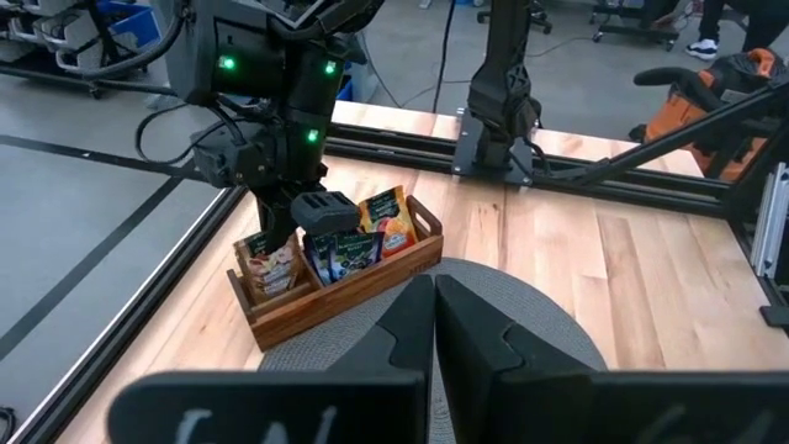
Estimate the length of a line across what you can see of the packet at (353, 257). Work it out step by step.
Physical size ≈ 5.9 cm
Endpoints: (329, 257), (381, 257)
Apparent size = 381 - 329 = 52 px
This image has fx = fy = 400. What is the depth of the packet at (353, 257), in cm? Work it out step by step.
Distance = focal length * physical size / apparent size = 400 * 5.9 / 52 = 45.4 cm
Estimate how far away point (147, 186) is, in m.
1.911
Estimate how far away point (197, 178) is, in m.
1.969
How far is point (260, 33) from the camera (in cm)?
29.6
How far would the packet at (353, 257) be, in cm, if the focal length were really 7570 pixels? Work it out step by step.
Distance = focal length * physical size / apparent size = 7570 * 5.9 / 52 = 858.9 cm
